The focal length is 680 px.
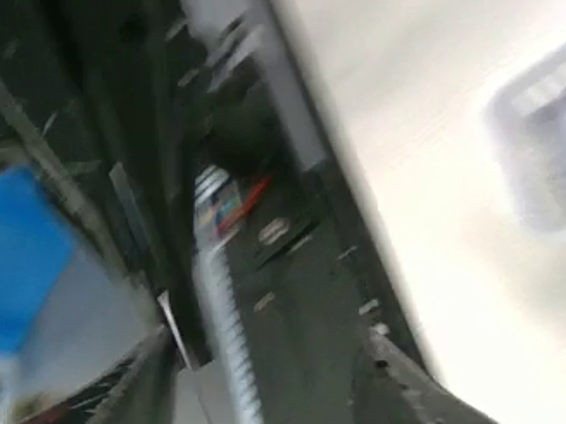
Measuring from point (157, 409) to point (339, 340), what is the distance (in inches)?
12.60

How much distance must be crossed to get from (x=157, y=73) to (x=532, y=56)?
0.30 metres

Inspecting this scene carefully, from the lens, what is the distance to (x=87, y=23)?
15.7cm

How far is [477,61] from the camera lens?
430 mm

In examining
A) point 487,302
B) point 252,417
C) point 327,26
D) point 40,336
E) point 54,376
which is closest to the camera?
point 487,302

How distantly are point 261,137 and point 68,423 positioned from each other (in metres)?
0.45

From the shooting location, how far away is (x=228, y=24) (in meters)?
0.66

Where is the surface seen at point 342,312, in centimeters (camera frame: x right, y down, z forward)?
(3.9, 6.6, 44.0)

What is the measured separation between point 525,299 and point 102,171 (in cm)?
26.5

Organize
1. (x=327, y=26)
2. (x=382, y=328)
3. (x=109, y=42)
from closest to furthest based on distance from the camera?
(x=109, y=42) < (x=382, y=328) < (x=327, y=26)

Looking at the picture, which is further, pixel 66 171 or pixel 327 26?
pixel 327 26

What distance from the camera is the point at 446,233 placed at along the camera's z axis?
0.41m

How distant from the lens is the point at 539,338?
34.3 cm

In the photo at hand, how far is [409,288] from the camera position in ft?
1.35

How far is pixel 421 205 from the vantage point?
42.6 cm

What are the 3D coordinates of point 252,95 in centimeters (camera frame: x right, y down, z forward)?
(-2.5, -9.8, 57.8)

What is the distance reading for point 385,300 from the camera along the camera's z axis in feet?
1.38

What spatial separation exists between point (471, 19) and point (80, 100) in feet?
1.13

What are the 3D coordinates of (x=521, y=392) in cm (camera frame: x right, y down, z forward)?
(12.2, 9.2, 34.0)

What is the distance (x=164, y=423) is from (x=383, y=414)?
4.9cm

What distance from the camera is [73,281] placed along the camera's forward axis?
721mm

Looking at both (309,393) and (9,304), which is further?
(9,304)

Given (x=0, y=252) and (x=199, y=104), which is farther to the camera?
(x=0, y=252)
